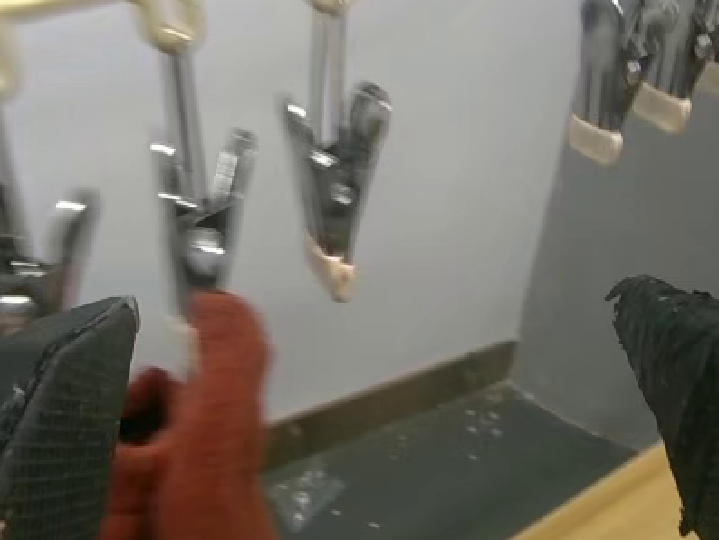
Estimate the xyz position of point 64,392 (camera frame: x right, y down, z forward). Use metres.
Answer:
(-0.031, 0.013, 0.074)

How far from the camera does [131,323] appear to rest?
10.0 centimetres

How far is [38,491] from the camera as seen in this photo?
0.224ft

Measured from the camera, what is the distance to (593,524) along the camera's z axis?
14.22 inches

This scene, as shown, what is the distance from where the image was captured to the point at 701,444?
0.085 metres

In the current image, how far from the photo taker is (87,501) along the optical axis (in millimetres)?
82

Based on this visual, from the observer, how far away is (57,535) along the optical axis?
7.2cm

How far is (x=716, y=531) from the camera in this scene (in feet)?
0.275

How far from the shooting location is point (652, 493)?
374 mm

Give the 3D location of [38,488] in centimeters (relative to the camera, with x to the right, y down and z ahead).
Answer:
(-3.1, 2.1, 6.8)

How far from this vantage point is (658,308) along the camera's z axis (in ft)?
0.316

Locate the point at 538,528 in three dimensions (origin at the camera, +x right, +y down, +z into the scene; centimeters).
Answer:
(8.8, 12.7, 35.9)
